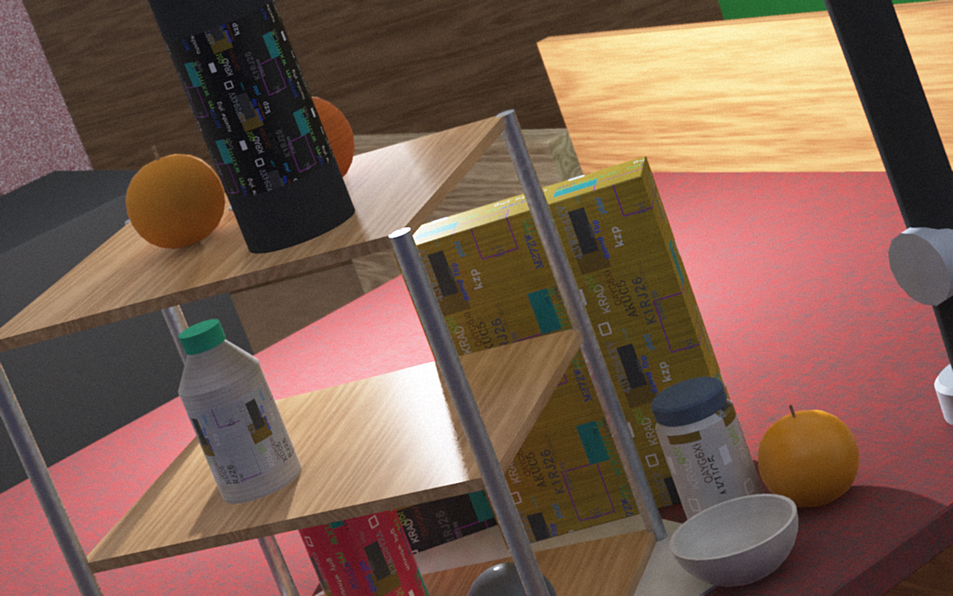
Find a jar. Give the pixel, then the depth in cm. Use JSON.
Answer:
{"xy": [703, 444], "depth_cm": 161.5}

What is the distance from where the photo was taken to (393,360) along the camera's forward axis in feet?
7.737

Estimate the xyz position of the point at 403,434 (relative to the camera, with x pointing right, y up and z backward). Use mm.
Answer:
(-51, -96, -1545)

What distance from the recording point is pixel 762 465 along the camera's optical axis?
5.339 feet

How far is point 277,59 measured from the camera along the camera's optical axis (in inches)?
55.47

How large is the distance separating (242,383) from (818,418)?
429 millimetres

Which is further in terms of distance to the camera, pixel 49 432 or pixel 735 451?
pixel 49 432

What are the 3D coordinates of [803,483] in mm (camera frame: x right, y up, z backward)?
(239, -136, -1605)

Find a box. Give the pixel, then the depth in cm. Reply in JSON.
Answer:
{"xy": [626, 317], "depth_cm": 168.2}

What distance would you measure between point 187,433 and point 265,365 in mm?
174

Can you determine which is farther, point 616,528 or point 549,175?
point 549,175

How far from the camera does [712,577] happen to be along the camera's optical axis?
1535 mm

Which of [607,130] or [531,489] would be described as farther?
[607,130]

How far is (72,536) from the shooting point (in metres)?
1.519

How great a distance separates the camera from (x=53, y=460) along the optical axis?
282.5 centimetres

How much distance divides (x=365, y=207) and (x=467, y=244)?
22.9 centimetres

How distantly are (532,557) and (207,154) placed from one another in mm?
4076

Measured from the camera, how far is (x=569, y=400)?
1.711 meters

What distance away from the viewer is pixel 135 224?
152.4cm
